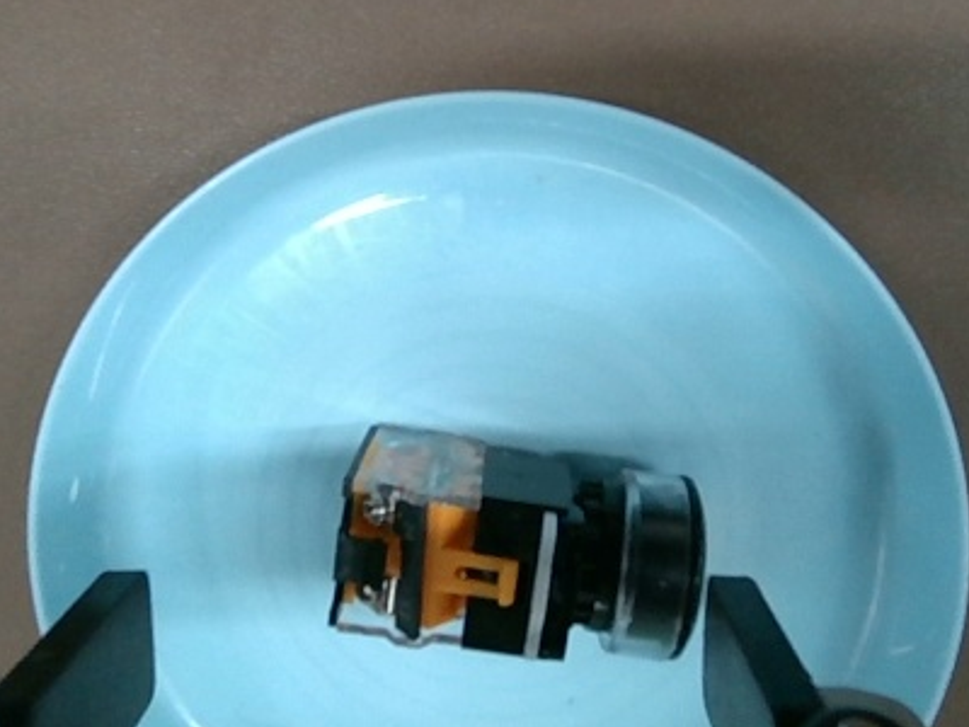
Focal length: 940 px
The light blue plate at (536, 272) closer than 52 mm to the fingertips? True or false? false
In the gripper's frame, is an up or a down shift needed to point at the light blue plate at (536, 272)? up
